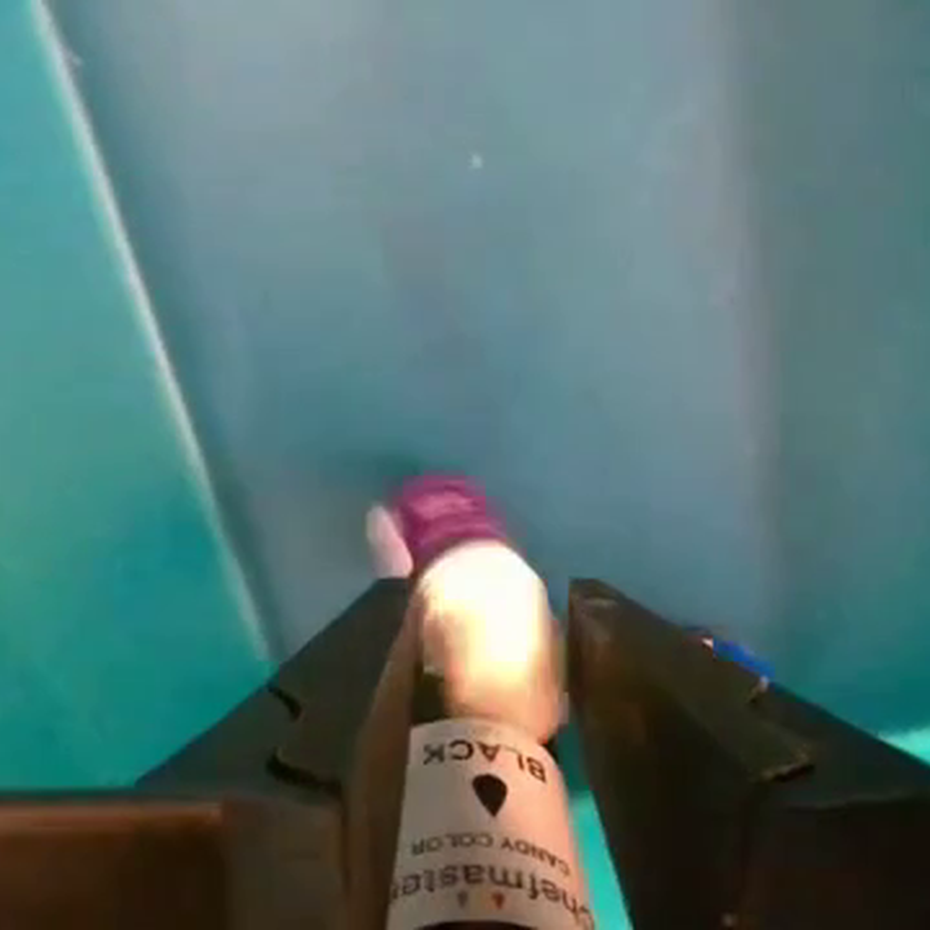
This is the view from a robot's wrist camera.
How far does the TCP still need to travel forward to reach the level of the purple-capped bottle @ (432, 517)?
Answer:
Moving straight along its axis, the tool tip reaches the level of the purple-capped bottle @ (432, 517) after 0.6 in.
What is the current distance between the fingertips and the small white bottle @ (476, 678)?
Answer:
The Euclidean distance from the gripper fingertips to the small white bottle @ (476, 678) is 0.4 in.
